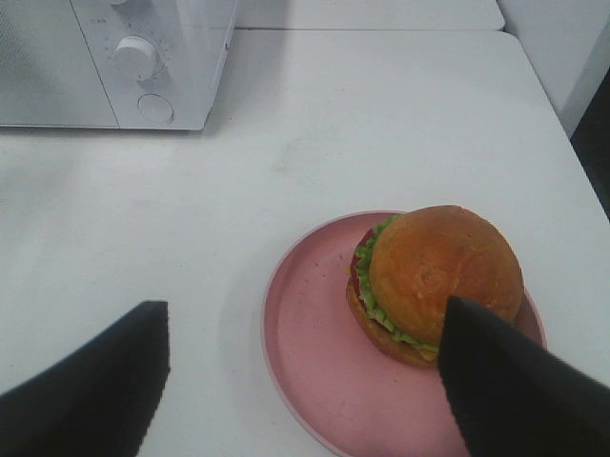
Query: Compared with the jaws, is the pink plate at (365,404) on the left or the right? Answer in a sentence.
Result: I'm going with right.
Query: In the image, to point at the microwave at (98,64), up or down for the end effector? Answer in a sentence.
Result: That's a move up.
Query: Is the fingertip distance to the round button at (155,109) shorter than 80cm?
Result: Yes.
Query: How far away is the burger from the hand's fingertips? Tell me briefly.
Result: Around 20.1cm, I'd say.
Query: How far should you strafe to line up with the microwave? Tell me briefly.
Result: From here, 19.0cm left.
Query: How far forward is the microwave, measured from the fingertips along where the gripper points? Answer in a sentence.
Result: I'd say 38.3cm.
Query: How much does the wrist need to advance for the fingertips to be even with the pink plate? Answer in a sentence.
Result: It's 17.0cm.
